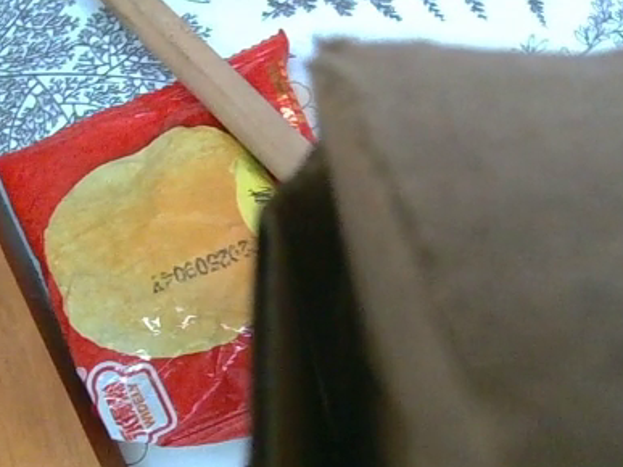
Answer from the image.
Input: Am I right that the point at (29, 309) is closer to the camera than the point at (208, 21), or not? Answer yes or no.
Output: Yes
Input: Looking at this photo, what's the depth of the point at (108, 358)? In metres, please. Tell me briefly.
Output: The depth of the point at (108, 358) is 0.134 metres.
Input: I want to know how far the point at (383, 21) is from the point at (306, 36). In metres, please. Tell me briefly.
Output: The point at (383, 21) and the point at (306, 36) sit about 0.023 metres from each other.
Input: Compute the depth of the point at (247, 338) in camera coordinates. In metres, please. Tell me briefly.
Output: The camera is separated from the point at (247, 338) by 0.135 metres.
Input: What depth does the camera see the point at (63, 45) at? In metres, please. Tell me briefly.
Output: The camera sees the point at (63, 45) at a depth of 0.188 metres.
